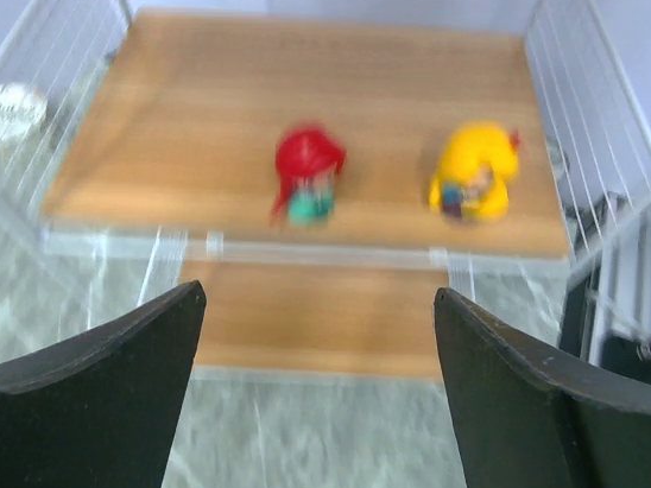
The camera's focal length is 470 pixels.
the red toy at 308,175 depth (from camera):
22 centimeters
larger camera distance the surface at 107,97 or the yellow toy at 471,175:
The surface at 107,97
range to the surface at 318,411:
44 centimeters
distance from camera to the surface at 275,133:
28 centimeters
depth to the surface at 156,189:
26 centimeters
front-most of the surface at 153,398, the surface at 193,27:
The surface at 153,398
distance the yellow toy at 471,175 to the red toy at 308,175:
8 centimeters
the surface at 191,38 depth (from camera):
33 centimeters
